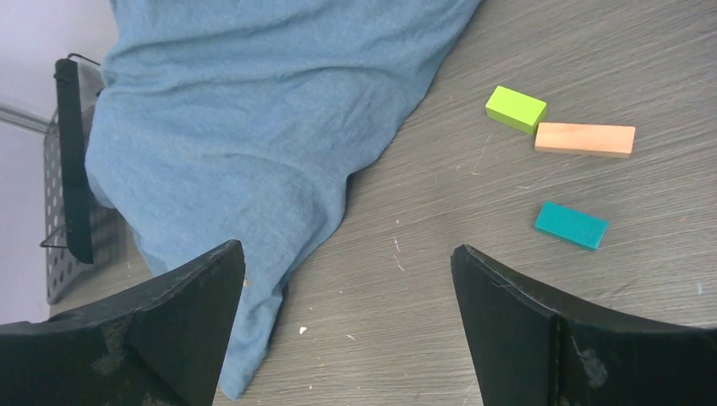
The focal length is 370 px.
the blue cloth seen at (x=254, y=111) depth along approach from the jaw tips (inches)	10.0
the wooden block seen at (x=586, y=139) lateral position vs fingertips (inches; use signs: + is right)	8.2
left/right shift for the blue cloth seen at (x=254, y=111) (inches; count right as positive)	-4.1
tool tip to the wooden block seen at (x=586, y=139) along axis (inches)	6.7
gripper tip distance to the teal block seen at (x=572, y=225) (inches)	9.5
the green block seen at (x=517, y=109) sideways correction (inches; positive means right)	6.2
